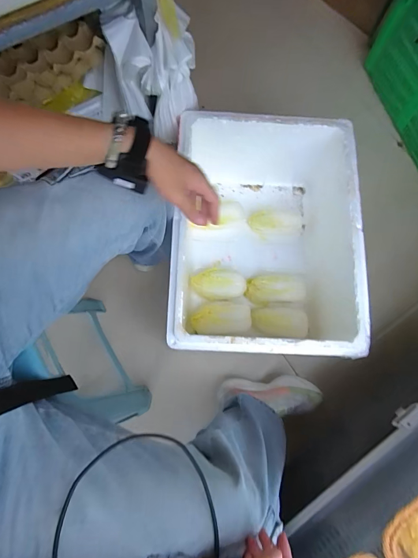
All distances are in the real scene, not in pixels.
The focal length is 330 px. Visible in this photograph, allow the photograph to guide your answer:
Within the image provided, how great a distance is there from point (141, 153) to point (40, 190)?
0.17 meters

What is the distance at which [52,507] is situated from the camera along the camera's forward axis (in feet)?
1.26

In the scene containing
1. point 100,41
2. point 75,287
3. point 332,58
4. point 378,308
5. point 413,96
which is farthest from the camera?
point 332,58

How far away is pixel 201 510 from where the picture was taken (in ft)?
1.35

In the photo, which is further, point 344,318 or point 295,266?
point 295,266

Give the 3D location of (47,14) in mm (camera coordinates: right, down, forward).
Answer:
(-260, -424, 532)

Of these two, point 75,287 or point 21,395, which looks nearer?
point 21,395

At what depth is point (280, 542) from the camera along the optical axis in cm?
40.3

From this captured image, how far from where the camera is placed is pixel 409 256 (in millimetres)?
1157

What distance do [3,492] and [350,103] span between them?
152.1 cm

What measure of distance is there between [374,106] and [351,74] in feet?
0.79

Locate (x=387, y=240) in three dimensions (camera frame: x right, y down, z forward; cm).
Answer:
(64.8, -14.2, 120.5)

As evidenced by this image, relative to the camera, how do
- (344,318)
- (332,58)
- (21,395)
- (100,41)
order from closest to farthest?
(21,395) → (100,41) → (344,318) → (332,58)

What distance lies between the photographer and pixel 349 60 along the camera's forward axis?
1.30m

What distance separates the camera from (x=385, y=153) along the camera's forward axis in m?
1.21

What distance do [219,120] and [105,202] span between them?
490 mm

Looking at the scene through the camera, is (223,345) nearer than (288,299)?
Yes

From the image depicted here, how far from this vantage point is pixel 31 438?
1.361ft

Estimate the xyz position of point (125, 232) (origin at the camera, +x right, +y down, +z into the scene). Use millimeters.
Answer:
(-136, -76, 541)

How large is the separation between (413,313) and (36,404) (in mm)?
1121

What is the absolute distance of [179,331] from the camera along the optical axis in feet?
2.39

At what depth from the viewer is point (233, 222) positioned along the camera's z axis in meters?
1.03

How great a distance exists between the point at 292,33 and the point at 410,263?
118.6 cm
